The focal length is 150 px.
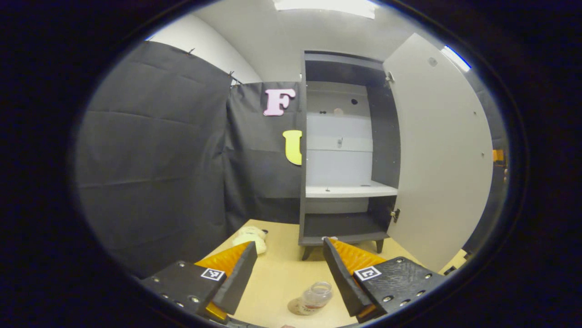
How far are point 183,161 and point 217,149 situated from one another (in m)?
0.34

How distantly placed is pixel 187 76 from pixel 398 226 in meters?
1.50

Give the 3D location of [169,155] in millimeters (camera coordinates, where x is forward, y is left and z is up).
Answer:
(633, 704, 67)

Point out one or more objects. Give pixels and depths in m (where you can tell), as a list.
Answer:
- cream plush toy (249, 237): 0.535 m
- red-printed label (310, 306)
- dark grey cabinet (348, 150): 0.719 m
- light wooden table (277, 278)

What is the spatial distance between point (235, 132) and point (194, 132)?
36.2cm

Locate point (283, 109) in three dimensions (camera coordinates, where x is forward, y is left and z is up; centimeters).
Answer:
(123.8, 6.2, 58.2)

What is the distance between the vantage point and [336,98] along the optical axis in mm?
709

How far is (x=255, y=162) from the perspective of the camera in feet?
3.53

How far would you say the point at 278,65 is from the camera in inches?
88.78

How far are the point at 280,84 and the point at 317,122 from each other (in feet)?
2.97

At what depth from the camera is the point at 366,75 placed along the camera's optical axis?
0.52m

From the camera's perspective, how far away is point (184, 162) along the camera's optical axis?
74.8 cm

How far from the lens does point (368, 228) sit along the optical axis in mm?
503

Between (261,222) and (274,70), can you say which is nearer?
(261,222)

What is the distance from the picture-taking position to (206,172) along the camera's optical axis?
36.79 inches

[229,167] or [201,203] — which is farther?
[229,167]

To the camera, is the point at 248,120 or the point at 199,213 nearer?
the point at 199,213

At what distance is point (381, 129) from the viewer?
0.58 meters
